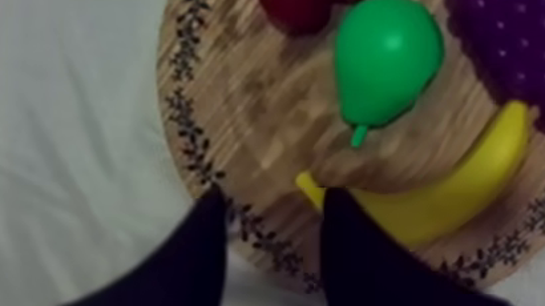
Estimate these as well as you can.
Q1. Mirror this picture across its vertical midline: is the pear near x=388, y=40 now right or left of centre?
A1. left

Q2. Tapping the banana on its left edge sends it which way, away from the centre or toward the centre of the image?
A2. away from the centre

Q3. Would the pear sit on the left once the photo is rotated through 180 degrees?
A3. yes

